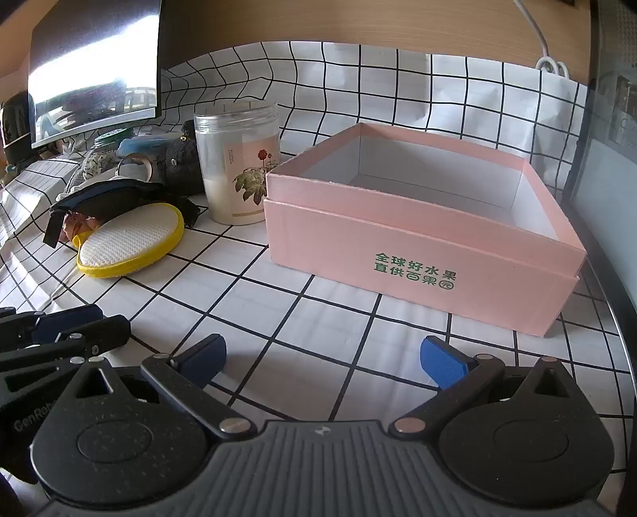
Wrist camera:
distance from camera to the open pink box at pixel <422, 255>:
14.9 cm.
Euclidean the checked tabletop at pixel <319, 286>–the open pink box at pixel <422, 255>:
6.8 cm.
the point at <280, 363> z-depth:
14.3 cm.
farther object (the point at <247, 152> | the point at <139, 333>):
The point at <247, 152>.
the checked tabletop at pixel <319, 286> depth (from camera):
18.6 cm.
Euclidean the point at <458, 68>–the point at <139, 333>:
39.8 cm.
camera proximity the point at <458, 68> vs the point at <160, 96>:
The point at <458, 68>.
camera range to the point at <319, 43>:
28.1 cm.
